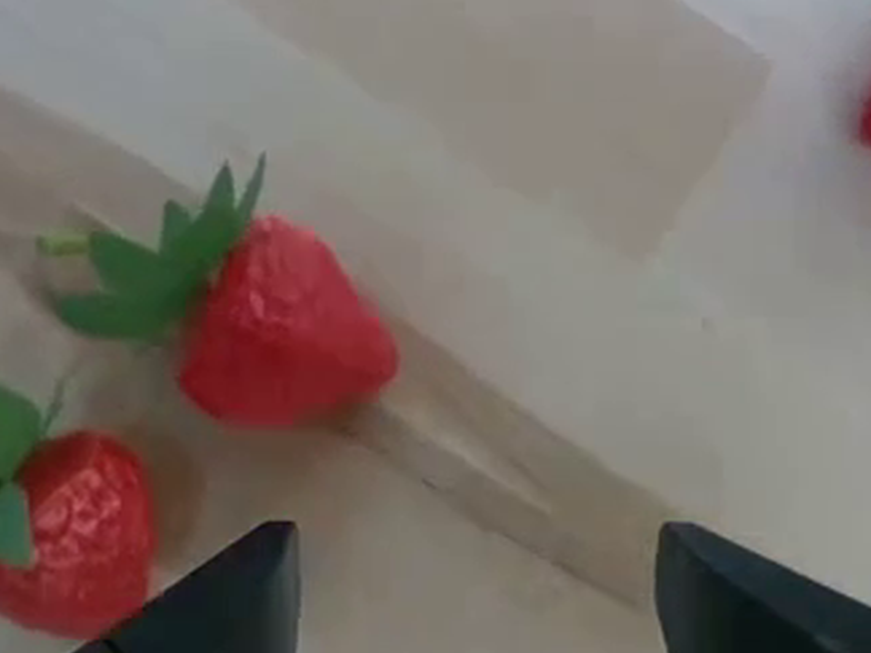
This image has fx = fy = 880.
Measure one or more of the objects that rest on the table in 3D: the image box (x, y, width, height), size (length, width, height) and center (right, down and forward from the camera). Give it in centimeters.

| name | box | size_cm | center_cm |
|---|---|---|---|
| red strawberry | [43, 159, 355, 268] | [5.4, 3.3, 2.8] | [-3.2, -0.4, 13.7] |

